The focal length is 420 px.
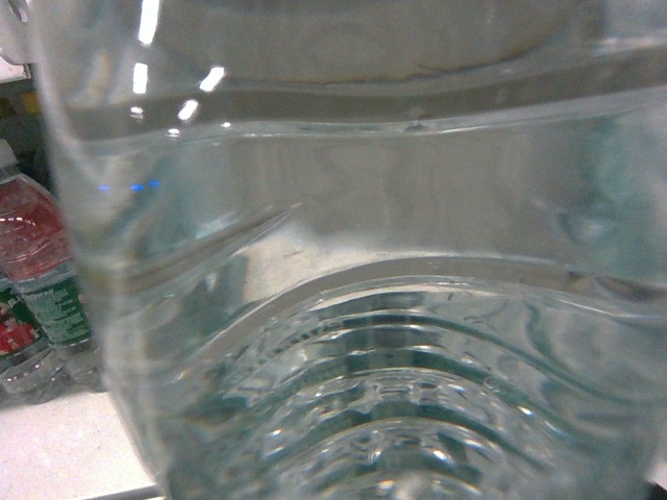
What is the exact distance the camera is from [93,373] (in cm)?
36.0

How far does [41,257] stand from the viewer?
31.2cm

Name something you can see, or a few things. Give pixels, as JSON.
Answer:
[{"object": "clear water bottle", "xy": [365, 314]}]

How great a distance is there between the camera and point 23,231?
0.30 meters

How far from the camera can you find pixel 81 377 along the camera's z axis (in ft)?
1.18

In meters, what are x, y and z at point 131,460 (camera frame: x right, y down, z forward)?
(-0.154, 0.150, 0.305)

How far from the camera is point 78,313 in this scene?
33.4 cm

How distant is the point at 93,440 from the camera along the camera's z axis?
1.073 feet

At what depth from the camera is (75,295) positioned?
0.33 meters

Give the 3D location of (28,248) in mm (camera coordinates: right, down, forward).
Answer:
(-231, -7, 307)

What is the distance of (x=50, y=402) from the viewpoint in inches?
14.60
